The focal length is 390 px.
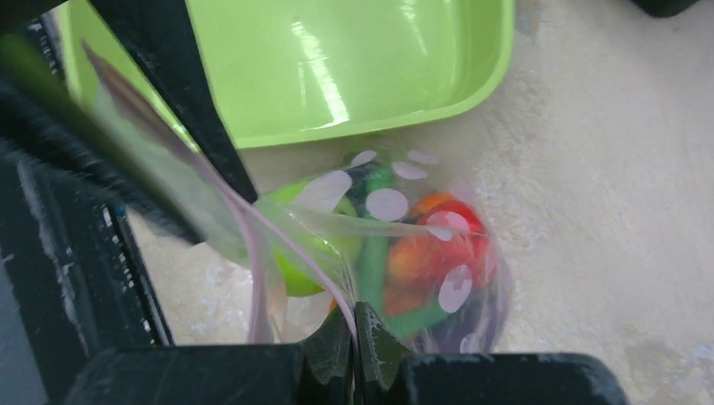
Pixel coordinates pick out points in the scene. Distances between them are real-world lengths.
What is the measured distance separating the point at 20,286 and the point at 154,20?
1.393 ft

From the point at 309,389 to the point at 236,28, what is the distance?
0.42 m

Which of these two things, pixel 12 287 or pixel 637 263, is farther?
pixel 12 287

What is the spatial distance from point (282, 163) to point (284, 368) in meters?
0.35

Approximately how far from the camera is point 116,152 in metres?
0.10

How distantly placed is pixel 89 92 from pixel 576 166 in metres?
0.43

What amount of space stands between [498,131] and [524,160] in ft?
0.12

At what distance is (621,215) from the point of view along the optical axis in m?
0.35

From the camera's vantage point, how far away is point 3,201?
38.1 cm

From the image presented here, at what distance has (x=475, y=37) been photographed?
13.64 inches

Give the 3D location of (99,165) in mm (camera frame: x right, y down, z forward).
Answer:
(-60, -9, 90)

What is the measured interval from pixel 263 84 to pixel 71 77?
15.6 centimetres

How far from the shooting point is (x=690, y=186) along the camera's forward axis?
353 mm

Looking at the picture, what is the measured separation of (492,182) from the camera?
0.36 metres

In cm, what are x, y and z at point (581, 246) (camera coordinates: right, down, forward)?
(20.9, 4.1, 35.3)

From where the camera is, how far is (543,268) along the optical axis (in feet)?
1.16

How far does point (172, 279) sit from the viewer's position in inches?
14.71

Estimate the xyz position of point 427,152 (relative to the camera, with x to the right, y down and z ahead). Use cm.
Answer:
(6.6, -4.7, 36.6)

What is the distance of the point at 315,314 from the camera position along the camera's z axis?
1.142ft

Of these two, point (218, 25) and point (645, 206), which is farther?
point (218, 25)

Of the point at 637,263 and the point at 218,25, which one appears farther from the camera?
the point at 218,25
